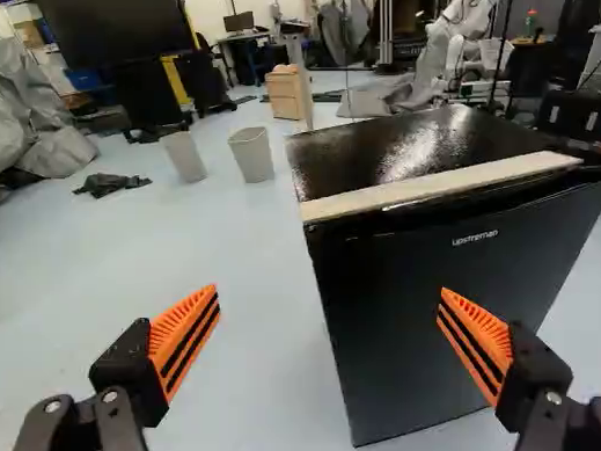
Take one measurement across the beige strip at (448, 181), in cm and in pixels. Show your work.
Real size ≈ 42.4 cm
Opposite edges: (302, 212), (571, 156)
Size in the image = √((571 - 302)² + (212 - 156)²) = 275 px
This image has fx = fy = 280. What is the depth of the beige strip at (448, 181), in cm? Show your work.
Depth = focal length × real size / size in the image = 280 × 42.4 / 275 = 43.2 cm
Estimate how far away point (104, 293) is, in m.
1.44
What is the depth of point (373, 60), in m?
6.58
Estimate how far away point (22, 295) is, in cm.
151.6
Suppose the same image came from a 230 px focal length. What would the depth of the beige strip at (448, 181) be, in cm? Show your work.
Depth = focal length × real size / size in the image = 230 × 42.4 / 275 = 35.5 cm
